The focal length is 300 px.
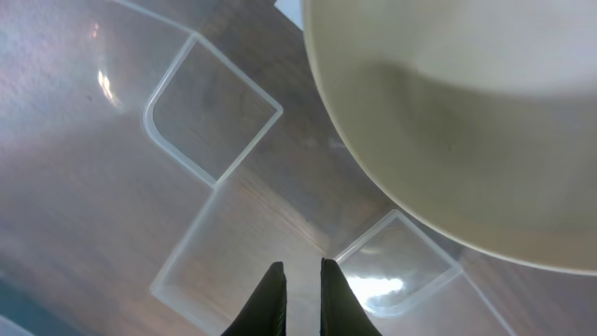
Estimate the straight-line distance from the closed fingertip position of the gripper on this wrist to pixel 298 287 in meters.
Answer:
0.161

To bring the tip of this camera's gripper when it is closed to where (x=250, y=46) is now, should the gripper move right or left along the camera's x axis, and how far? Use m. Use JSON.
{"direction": "left", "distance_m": 0.027}

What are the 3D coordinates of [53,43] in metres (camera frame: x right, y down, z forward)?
(-0.157, -0.080, 0.194)

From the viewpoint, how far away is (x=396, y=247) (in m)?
0.222

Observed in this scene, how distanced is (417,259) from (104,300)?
0.272 metres

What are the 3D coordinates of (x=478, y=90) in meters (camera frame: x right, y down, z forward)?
(0.100, -0.042, 0.165)

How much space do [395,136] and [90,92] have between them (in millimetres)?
199

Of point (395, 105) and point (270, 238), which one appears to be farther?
point (270, 238)

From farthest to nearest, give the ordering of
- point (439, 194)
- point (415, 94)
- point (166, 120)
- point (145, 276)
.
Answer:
point (145, 276), point (166, 120), point (415, 94), point (439, 194)

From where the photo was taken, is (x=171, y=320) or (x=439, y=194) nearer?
(x=439, y=194)

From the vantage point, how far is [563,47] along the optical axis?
0.504 feet

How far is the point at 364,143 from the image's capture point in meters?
0.132

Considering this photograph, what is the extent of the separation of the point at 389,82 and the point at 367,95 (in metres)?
0.020

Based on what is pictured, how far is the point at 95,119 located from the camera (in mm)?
210

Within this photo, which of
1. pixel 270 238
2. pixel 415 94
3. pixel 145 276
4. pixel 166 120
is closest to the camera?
pixel 415 94

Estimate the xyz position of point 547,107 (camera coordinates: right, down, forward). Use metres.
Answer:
(0.135, -0.032, 0.161)

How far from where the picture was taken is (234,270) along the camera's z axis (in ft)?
0.800

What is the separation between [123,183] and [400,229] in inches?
8.14

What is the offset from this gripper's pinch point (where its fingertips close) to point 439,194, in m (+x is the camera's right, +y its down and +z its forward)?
(0.068, -0.022, 0.047)

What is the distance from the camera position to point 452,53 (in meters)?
0.160

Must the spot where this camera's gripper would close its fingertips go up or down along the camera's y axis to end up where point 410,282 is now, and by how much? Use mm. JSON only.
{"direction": "down", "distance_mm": 54}

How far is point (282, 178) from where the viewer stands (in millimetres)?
211

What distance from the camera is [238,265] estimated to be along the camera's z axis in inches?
9.53

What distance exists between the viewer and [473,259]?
0.721 feet

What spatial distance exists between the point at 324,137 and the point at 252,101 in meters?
0.052

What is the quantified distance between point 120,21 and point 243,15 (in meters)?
0.078
